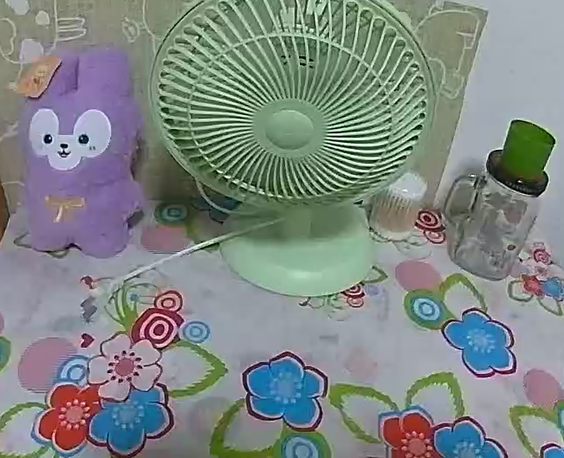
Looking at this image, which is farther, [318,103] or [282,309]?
[282,309]

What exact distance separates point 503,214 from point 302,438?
32.9cm

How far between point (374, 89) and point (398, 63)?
0.088ft

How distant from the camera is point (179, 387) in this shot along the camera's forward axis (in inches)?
17.60

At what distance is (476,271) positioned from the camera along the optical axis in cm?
61.0

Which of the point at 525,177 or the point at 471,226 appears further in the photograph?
the point at 471,226

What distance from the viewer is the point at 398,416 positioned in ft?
1.461

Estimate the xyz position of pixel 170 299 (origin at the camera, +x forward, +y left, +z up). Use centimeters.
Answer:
(53.1, 11.4, -7.1)

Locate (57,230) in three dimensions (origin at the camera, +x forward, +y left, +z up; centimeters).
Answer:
(54.8, 24.3, 0.7)

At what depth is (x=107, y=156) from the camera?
528 millimetres

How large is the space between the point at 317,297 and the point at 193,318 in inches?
5.15

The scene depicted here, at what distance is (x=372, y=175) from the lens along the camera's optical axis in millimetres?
430

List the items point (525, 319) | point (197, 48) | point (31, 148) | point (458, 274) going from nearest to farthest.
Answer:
point (197, 48)
point (31, 148)
point (525, 319)
point (458, 274)

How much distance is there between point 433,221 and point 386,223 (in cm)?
9.0

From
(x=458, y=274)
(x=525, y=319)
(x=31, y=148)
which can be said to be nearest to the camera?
(x=31, y=148)

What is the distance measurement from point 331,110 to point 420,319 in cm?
26.7

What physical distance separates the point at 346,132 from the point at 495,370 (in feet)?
0.956

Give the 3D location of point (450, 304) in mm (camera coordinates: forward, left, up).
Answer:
(568, -187, -77)

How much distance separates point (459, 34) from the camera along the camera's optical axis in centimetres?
57.2

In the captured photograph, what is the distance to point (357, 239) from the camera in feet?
1.992

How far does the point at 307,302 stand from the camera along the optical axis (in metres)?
0.546

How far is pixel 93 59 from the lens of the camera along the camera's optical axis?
520 millimetres

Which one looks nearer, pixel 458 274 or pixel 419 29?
pixel 419 29
